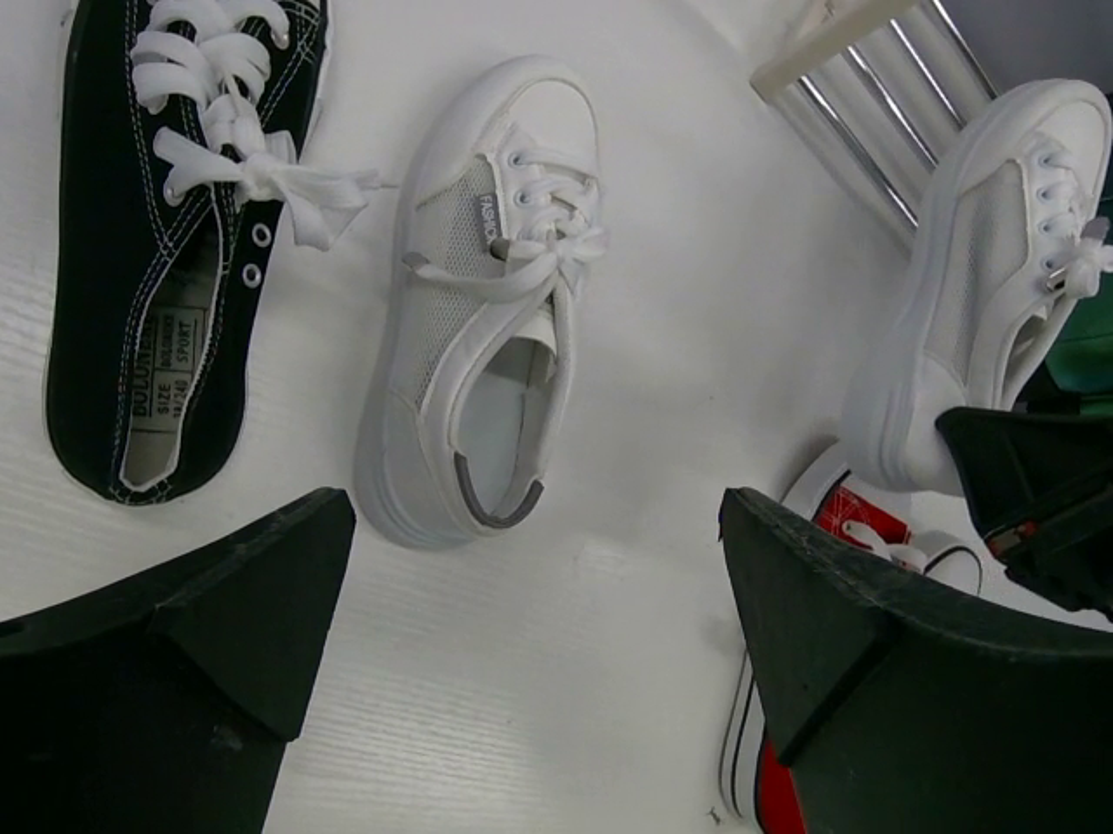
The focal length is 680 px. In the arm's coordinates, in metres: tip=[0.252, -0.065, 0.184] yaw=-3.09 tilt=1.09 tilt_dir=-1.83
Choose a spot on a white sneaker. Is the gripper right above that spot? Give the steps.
White sneaker: pixel (1006, 259)
Where the gripper would land: (350, 503)
Gap right in the image ≈ 0.273 m
Gap up in the image ≈ 0.114 m
Image right, in the arm's axes = (cos(yaw), sin(yaw)) = (cos(-3.09), sin(-3.09)) = (-0.999, -0.052)
Image up, in the arm's axes = (-sin(yaw), cos(yaw)) = (0.052, -0.999)
Move = gap right · image right + gap up · image up = 0.273 · (-0.999, -0.052) + 0.114 · (0.052, -0.999) = (-0.267, -0.128) m
Goal = tip + move = (0.252, -0.065) + (-0.267, -0.128) = (-0.015, -0.193) m
Distance to move = √((-0.267)² + (-0.128)²) = 0.296 m
Lined up (within 0.02 m)? 0.296 ≥ 0.02, so no
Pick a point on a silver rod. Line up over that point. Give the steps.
Silver rod: pixel (818, 99)
Where the gripper would land: (350, 503)
Gap right in the image ≈ 0.309 m
Gap up in the image ≈ 0.277 m
Image right, in the arm's axes = (cos(yaw), sin(yaw)) = (cos(-3.09), sin(-3.09)) = (-0.999, -0.052)
Image up, in the arm's axes = (-sin(yaw), cos(yaw)) = (0.052, -0.999)
Move = gap right · image right + gap up · image up = 0.309 · (-0.999, -0.052) + 0.277 · (0.052, -0.999) = (-0.294, -0.293) m
Goal = tip + move = (0.252, -0.065) + (-0.294, -0.293) = (-0.042, -0.358) m
Distance to move = √((-0.294)² + (-0.293)²) = 0.415 m
Already lined up (within 0.02 m)? 0.415 ≥ 0.02, so no
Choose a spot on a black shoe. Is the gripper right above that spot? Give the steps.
Black shoe: pixel (167, 242)
Where the gripper would land: (350, 503)
Gap right in the image ≈ -0.075 m
Gap up in the image ≈ 0.082 m
Image right, in the arm's axes = (cos(yaw), sin(yaw)) = (cos(-3.09), sin(-3.09)) = (-0.999, -0.052)
Image up, in the arm's axes = (-sin(yaw), cos(yaw)) = (0.052, -0.999)
Move = gap right · image right + gap up · image up = -0.075 · (-0.999, -0.052) + 0.082 · (0.052, -0.999) = (0.079, -0.078) m
Goal = tip + move = (0.252, -0.065) + (0.079, -0.078) = (0.331, -0.143) m
Distance to move = √(0.079² + (-0.078)²) = 0.111 m
Lined up (within 0.02 m)? 0.111 ≥ 0.02, so no
